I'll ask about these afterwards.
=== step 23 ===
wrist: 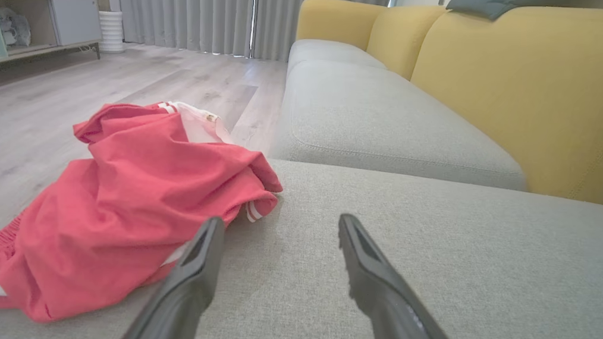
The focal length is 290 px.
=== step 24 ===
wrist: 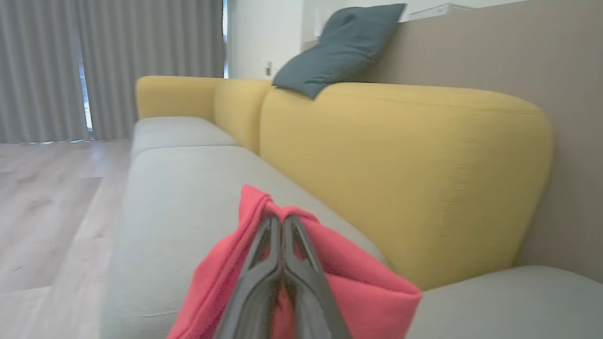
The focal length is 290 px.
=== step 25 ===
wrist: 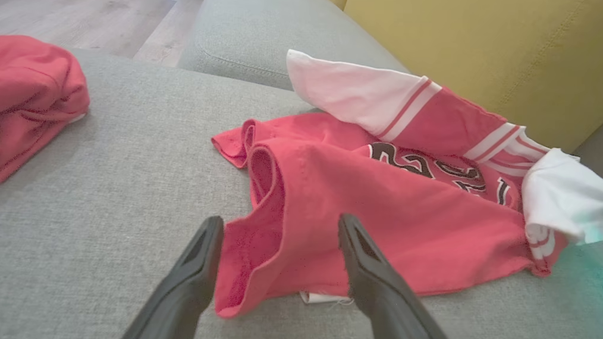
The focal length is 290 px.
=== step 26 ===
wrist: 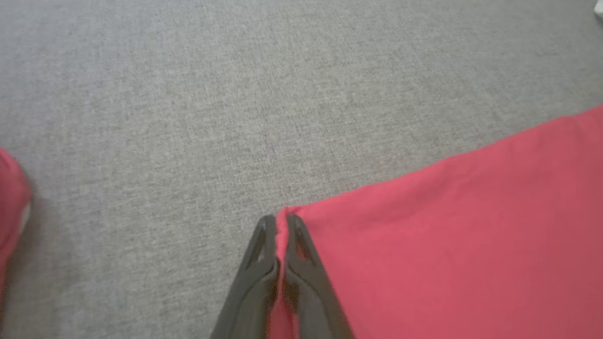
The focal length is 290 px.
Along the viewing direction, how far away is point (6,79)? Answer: Looks like 12.7 cm.
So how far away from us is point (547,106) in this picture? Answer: Looks like 15.1 cm.
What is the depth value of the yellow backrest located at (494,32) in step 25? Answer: Looks like 64.5 cm.
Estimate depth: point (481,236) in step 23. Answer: Roughly 32.3 cm from the viewpoint.
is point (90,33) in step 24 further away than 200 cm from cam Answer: Yes
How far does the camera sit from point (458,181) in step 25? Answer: Around 26.9 cm.
